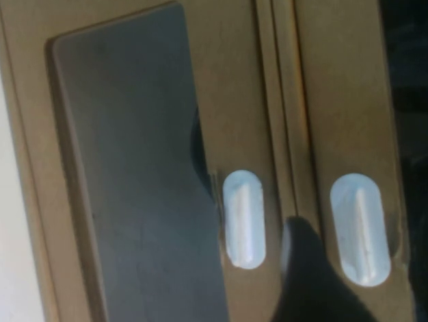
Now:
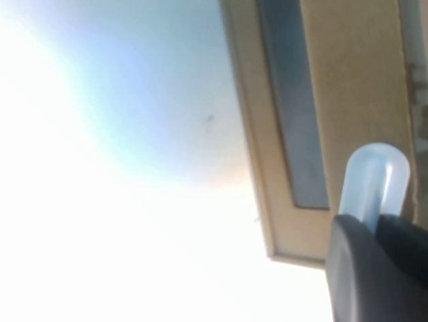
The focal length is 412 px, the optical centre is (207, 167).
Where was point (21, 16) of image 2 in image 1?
out of view
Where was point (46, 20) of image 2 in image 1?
out of view
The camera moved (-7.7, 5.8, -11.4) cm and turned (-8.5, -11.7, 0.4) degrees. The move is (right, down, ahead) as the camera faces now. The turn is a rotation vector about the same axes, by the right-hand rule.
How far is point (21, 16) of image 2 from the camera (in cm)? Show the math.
Same point in image 1: out of view, so can't triangulate
Estimated depth ≈ 20.7 cm
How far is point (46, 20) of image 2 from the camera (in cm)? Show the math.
Same point in image 1: out of view, so can't triangulate
Estimated depth ≈ 21.7 cm
